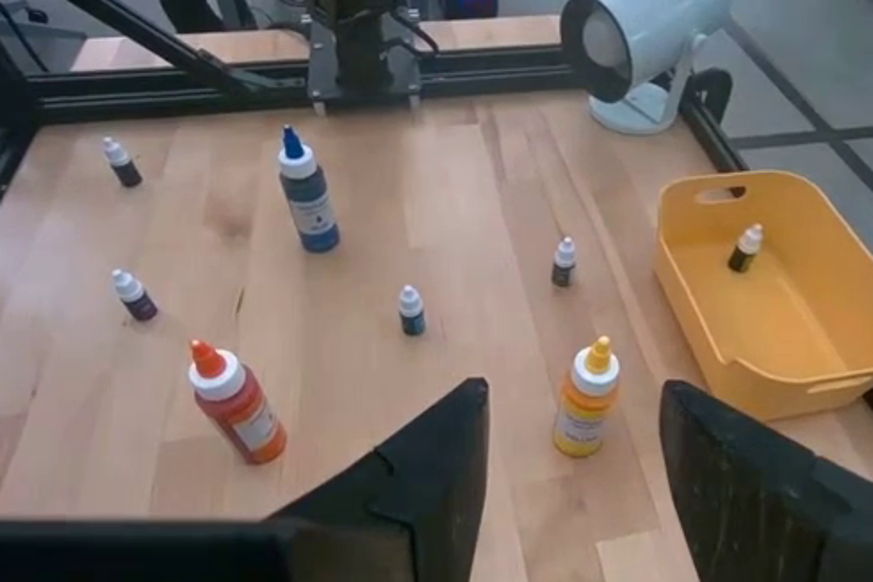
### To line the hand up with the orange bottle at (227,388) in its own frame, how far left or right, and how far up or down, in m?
left by 0.180 m and down by 0.100 m

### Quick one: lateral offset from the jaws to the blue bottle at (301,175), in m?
left by 0.186 m

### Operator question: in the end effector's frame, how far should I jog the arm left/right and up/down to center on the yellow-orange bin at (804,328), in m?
right by 0.227 m and down by 0.124 m

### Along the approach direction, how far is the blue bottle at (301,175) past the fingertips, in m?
about 0.374 m

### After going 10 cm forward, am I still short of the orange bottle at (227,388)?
yep

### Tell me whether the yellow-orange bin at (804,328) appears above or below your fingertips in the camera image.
above

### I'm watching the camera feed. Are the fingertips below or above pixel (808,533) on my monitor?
above

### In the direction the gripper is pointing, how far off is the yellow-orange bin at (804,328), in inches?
about 13.9 in

